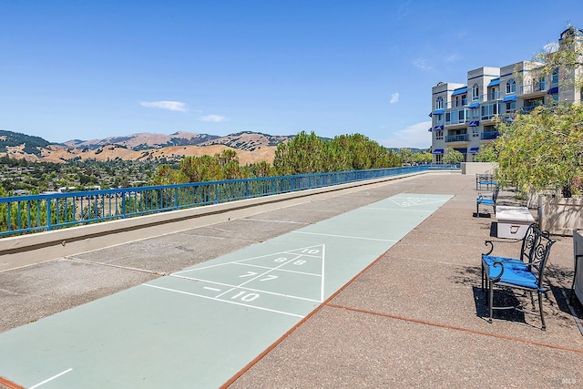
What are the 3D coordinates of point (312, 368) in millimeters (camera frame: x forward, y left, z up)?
(3756, -210, -1709)

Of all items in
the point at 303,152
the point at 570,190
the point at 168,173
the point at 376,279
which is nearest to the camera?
the point at 376,279

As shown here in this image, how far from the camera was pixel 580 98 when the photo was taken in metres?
8.20

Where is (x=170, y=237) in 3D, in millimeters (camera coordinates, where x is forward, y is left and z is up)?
(10375, 3275, -1162)

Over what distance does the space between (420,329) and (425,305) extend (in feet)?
2.76

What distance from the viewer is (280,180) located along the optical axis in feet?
55.6

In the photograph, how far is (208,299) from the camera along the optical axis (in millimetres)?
5691

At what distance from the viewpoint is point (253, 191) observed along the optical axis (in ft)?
49.7

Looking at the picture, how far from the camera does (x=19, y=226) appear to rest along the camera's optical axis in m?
7.62

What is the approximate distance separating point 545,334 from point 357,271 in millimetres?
3131

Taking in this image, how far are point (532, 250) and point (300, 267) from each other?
12.7 feet

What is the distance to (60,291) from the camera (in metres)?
6.02

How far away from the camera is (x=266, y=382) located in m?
3.53

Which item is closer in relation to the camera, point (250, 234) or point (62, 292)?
point (62, 292)

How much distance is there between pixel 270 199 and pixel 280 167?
6.32 meters

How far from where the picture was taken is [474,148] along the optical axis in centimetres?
6625

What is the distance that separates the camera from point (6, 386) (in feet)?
11.4

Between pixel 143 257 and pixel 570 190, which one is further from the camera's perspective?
pixel 570 190

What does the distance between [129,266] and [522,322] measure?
664 centimetres

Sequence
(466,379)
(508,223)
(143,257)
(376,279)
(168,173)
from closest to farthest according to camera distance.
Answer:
(466,379) < (376,279) < (143,257) < (508,223) < (168,173)

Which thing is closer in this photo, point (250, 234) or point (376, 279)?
point (376, 279)

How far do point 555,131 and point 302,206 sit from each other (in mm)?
12219

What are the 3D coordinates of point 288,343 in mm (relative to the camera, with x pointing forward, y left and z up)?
(4273, 36, -1670)
